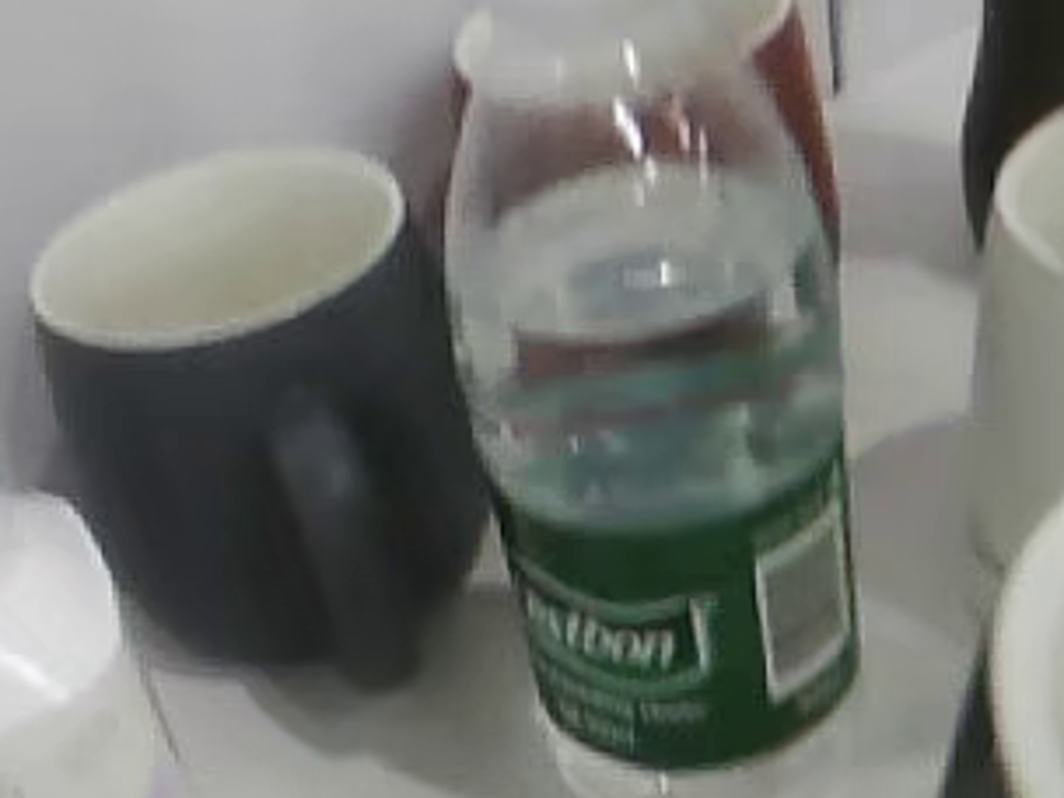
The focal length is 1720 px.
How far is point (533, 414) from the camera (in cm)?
25.5
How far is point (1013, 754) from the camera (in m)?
0.093
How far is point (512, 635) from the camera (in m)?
0.368
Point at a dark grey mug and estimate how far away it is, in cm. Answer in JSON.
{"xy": [246, 334], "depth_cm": 32.0}
